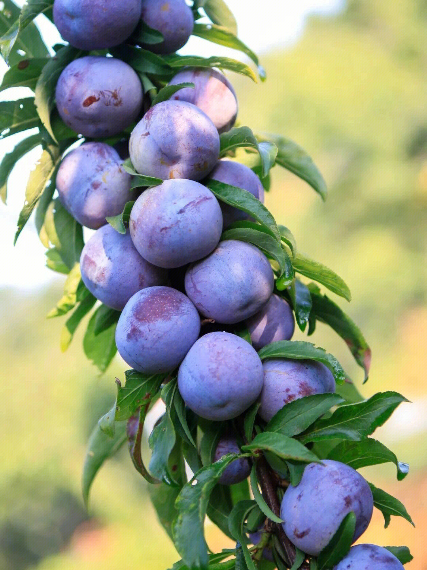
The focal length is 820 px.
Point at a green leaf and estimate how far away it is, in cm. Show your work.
Location: (355, 419)
Edges: (301, 440), (405, 398)
Size in pixels = √((405 − 301)² + (440 − 398)²) = 112 px
Actual size ≈ 6.1 cm
Distance from the camera = focal length × actual size / size in pixels = 820 × 6.1 / 112 = 44.7 cm
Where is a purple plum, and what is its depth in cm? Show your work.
Location: (324, 505)
Edges: (287, 536), (361, 475)
Size in pixels = √((361 − 287)² + (536 − 475)²) = 96 px
Actual size ≈ 4.9 cm
Distance from the camera = focal length × actual size / size in pixels = 820 × 4.9 / 96 = 41.9 cm
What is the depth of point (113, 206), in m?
0.494
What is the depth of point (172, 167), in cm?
47.2
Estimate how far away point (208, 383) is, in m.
0.429
